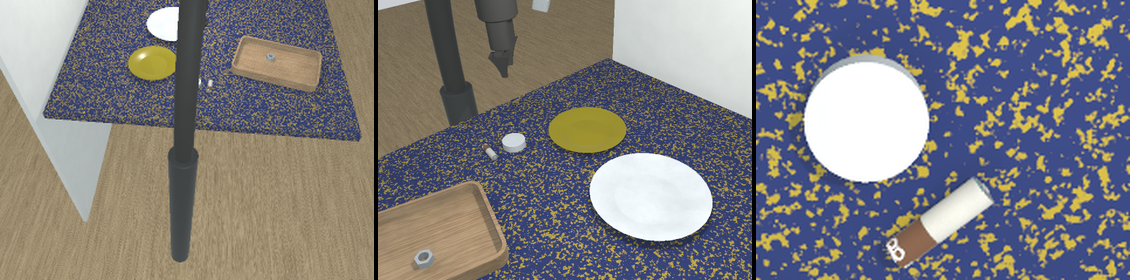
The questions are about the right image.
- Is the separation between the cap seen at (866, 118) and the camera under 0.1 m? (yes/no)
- No
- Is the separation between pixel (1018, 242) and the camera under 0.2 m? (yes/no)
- No
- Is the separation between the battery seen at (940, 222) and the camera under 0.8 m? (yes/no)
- Yes
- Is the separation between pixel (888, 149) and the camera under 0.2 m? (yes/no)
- No
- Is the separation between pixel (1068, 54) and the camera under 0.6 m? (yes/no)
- Yes
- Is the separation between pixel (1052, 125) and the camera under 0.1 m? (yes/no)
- No
